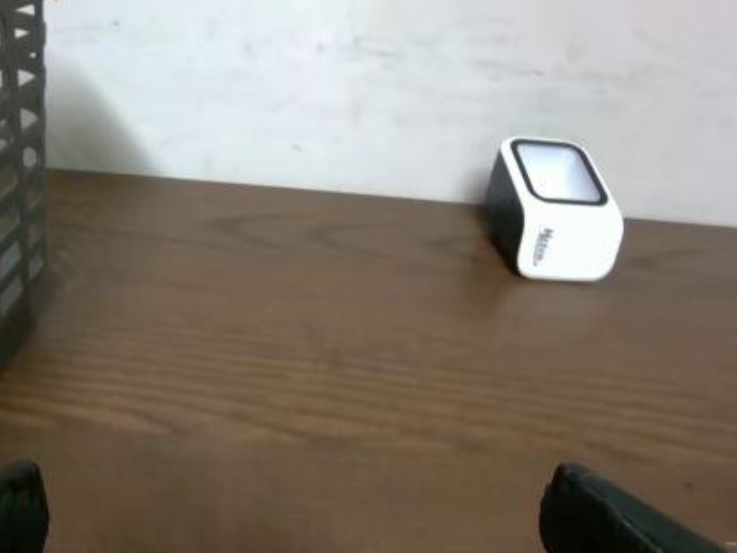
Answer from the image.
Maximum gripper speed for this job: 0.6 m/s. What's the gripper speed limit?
0.6 m/s

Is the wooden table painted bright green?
No, the wooden table is brown.

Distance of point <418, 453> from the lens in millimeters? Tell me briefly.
The camera is 324 millimeters from point <418, 453>.

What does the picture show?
A boxy white and black device sits on a brown wood-grain surface near a whitish wall, with a grey lattice-sided object at the left edge and dark gripper tips at the bottom.

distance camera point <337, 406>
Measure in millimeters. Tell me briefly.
342 millimeters.

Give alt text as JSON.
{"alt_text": "A small white and black device on a brown wooden table against a pale wall, with part of a grey perforated container at the left."}

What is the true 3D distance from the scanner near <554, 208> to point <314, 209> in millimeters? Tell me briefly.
~212 millimeters

